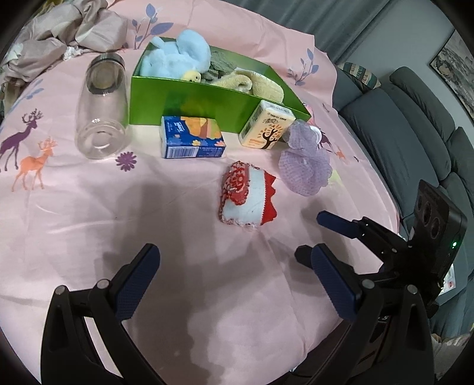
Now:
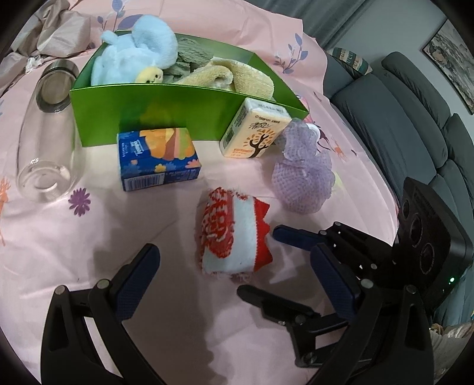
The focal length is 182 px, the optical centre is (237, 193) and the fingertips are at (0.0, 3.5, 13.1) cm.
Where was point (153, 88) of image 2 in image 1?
[193, 85]
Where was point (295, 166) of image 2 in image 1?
[298, 154]
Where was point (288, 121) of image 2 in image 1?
[293, 120]
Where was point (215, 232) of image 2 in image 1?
[235, 186]
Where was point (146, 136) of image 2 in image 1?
[186, 120]
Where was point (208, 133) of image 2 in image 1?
[230, 126]
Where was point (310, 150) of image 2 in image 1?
[311, 146]
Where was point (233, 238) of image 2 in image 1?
[248, 191]
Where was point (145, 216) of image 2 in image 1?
[180, 177]
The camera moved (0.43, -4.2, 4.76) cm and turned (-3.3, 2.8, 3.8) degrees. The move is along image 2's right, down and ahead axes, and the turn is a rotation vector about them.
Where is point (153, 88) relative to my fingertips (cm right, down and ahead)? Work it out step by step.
Match in image 1: (193, 85)
Lens distortion: too large to triangulate
Depth by eye ≈ 11.5 cm
Right of the camera ≈ -6.7 cm
Down from the camera ≈ -8.3 cm
From the fingertips = (right, down, depth) - fingertips = (-6.7, -8.3, 11.5) - (0.0, 3.5, 13.1) = (-6.7, -11.8, -1.6) cm
Is that point where the fingertips would close? no
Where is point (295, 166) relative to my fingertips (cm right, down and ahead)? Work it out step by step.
Match in image 1: (298, 154)
Lens distortion: too large to triangulate
Depth by eye ≈ 18.2 cm
Right of the camera ≈ 6.0 cm
Down from the camera ≈ -2.9 cm
From the fingertips = (right, down, depth) - fingertips = (6.0, -2.9, 18.2) - (0.0, 3.5, 13.1) = (6.0, -6.4, 5.1) cm
Is that point where the fingertips would close? no
